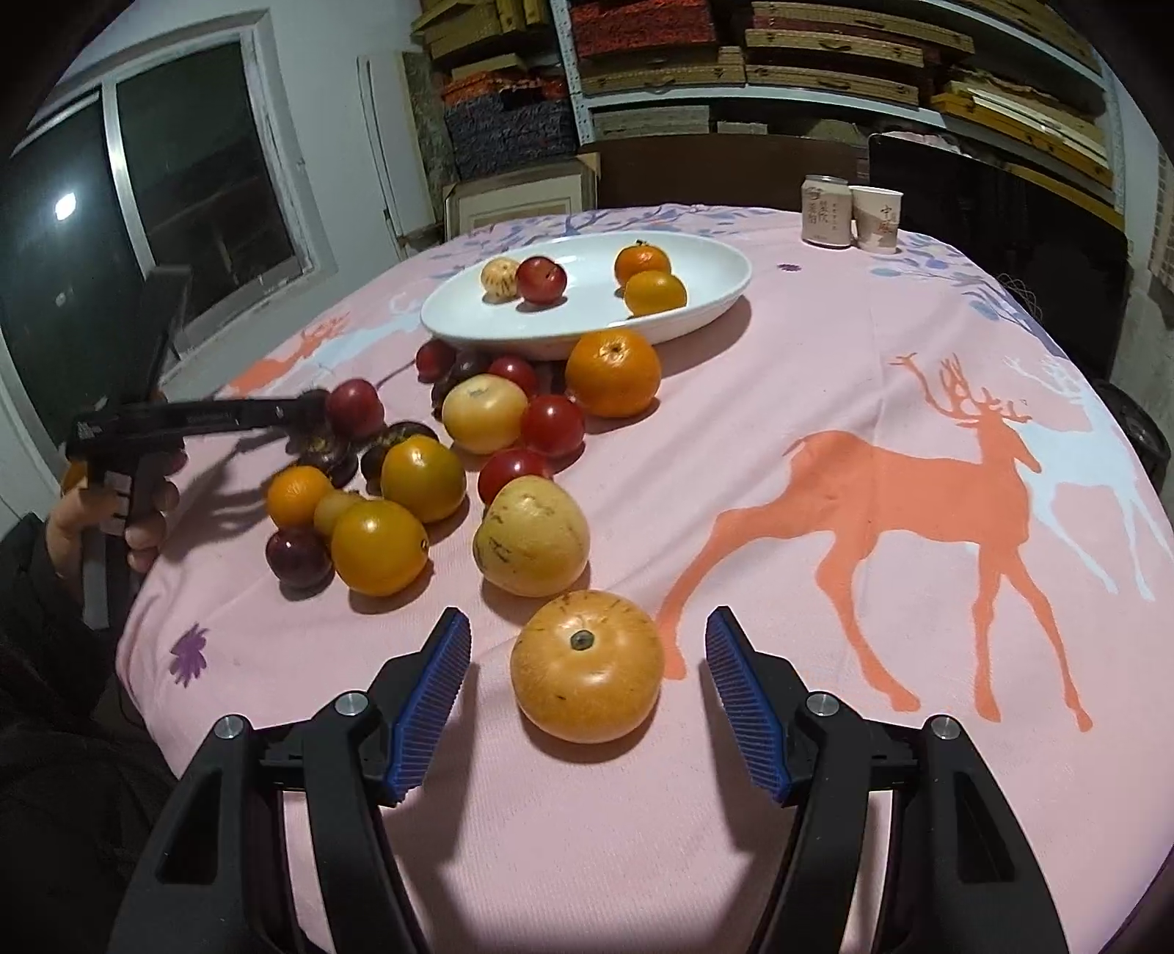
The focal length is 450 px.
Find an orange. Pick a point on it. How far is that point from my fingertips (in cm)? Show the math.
Where the fingertips would meet: pixel (593, 624), depth ≈ 12.9 cm
Orange: pixel (613, 365), depth ≈ 20.6 cm
Forward = object depth - fingertip depth = 20.6 - 12.9 = 7.7 cm
Right of the fingertips ≈ 1.0 cm
Down from the fingertips ≈ -10.0 cm
Distance = sqrt(forward^2 + right^2 + down^2) = sqrt(7.7^2 + 1.0^2 + (-10.0)^2) = 12.7 cm
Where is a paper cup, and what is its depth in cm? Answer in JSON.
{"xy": [874, 207], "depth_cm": 37.3}
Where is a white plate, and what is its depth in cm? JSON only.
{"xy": [458, 312], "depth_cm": 34.5}
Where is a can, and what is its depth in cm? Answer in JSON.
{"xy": [825, 194], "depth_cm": 38.6}
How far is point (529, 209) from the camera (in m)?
1.334
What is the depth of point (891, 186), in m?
0.802
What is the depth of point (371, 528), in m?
0.151
